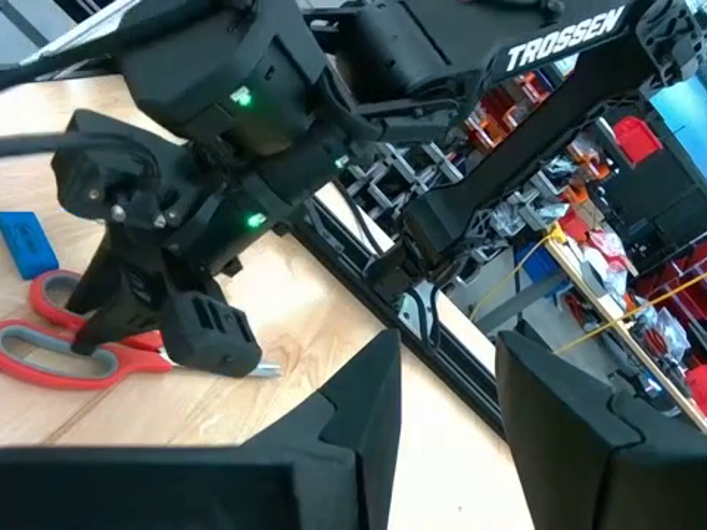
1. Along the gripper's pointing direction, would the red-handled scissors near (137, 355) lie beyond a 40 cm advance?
no
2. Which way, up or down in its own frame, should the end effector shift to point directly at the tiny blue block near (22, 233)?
Shift down.
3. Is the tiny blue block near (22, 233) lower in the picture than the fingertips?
No.
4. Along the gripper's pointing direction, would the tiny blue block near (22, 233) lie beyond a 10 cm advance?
yes
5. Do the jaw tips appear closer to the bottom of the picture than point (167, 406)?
No.
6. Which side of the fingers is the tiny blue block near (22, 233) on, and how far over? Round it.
Probably 25 cm left.
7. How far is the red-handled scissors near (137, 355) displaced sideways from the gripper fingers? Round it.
From here, 19 cm left.
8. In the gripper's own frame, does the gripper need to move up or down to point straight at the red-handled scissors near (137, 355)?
Go down.
